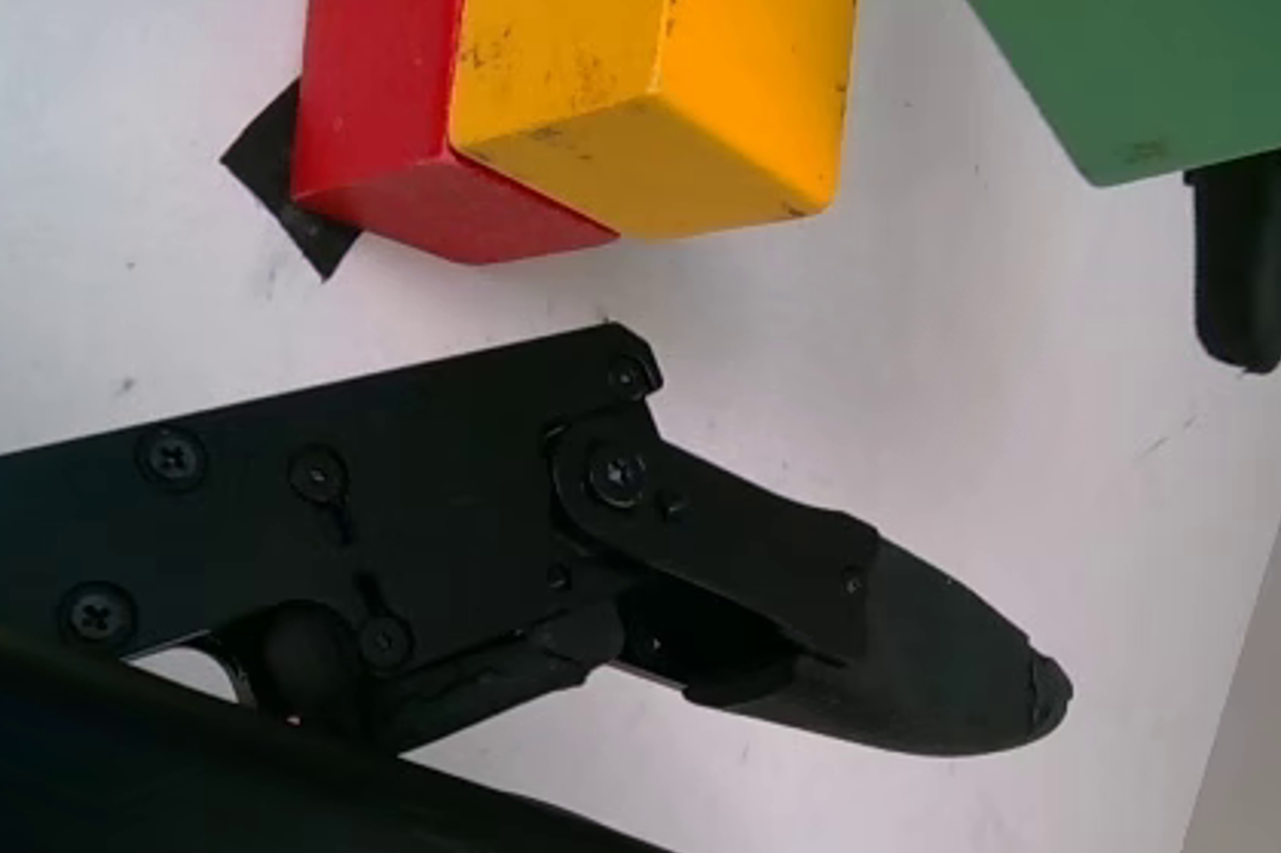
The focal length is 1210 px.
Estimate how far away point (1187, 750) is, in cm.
69.1
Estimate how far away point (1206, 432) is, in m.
0.678
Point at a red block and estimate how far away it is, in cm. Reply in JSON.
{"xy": [377, 169], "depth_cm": 21.4}
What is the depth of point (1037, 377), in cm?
50.2
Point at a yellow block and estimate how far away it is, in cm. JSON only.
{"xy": [655, 16], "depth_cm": 17.4}
